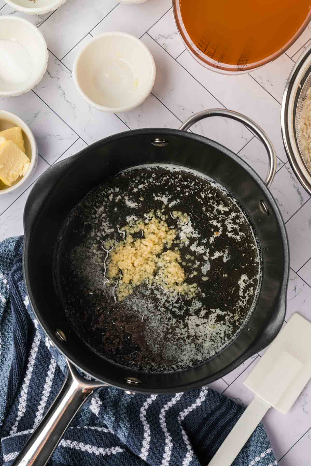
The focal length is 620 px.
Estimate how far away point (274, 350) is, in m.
0.668
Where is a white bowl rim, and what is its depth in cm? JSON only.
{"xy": [129, 105], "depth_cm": 65.0}
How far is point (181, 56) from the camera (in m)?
0.678
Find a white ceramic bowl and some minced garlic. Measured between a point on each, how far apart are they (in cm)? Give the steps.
White ceramic bowl: at (114, 72), depth ≈ 68.1 cm
Minced garlic: at (148, 258), depth ≈ 65.9 cm
Gap in the image plane ≈ 20.6 cm
Depth gap = 68.1 - 65.9 = 2.2 cm
Total distance = √(gap in the image plane² + depth gap²) = √(20.6² + 2.2²) = 20.7 cm
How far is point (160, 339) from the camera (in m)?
0.667
